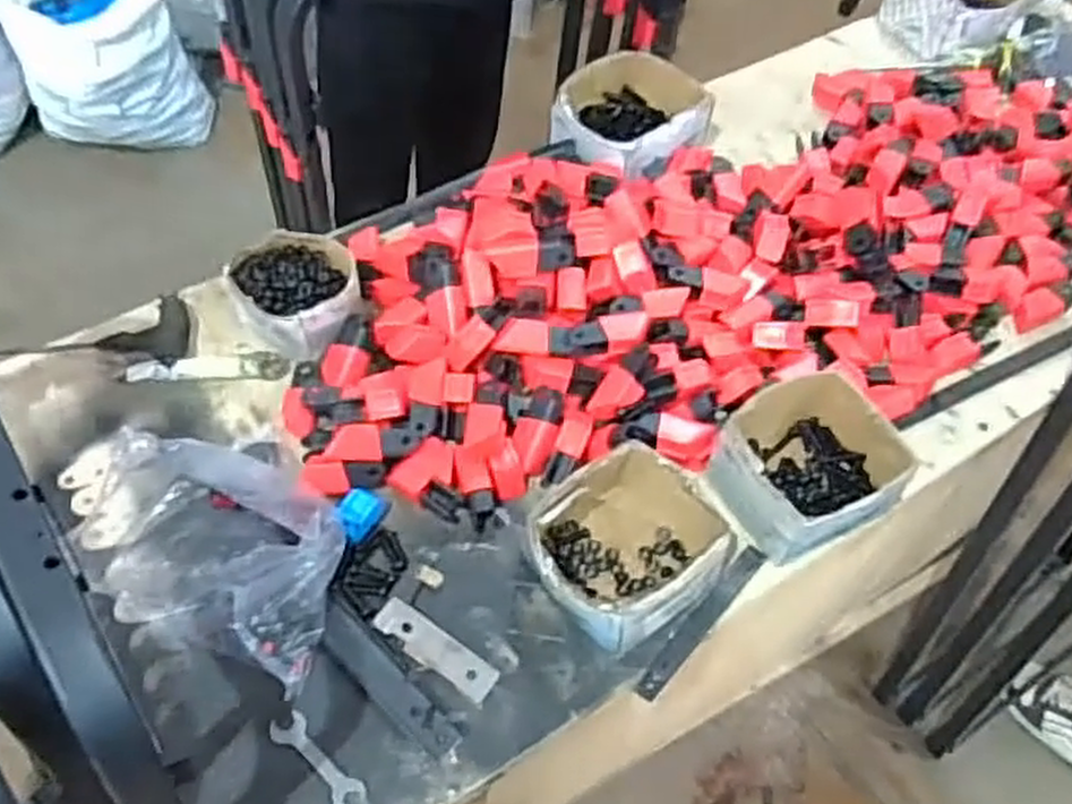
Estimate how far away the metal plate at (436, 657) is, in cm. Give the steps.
Edges: (380, 610), (491, 693)
Real size ≈ 12.0 cm
Size in pixels = √((491 - 380)² + (693 - 610)²) = 139 px
Focal length ≈ 900 px
Distance = focal length · real size / size in pixels = 900 · 12.0 / 139 = 77.7 cm
